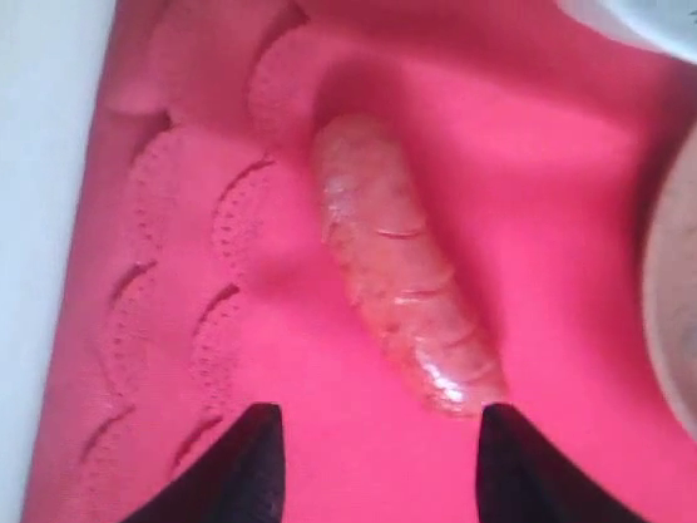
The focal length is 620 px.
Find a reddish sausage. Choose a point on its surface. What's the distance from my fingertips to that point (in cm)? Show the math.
Where the fingertips would meet: pixel (386, 450), depth ~ 12.0 cm
Reddish sausage: pixel (393, 302), depth ~ 16.1 cm
Forward = object depth - fingertip depth = 16.1 - 12.0 = 4.1 cm
Right of the fingertips ~ 0.2 cm
Down from the fingertips ~ -2.7 cm
Distance = sqrt(forward**2 + right**2 + down**2) = sqrt(4.1**2 + 0.2**2 + (-2.7)**2) = 4.9 cm
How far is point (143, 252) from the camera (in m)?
0.166
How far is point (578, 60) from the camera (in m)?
0.188
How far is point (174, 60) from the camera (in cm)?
16.2
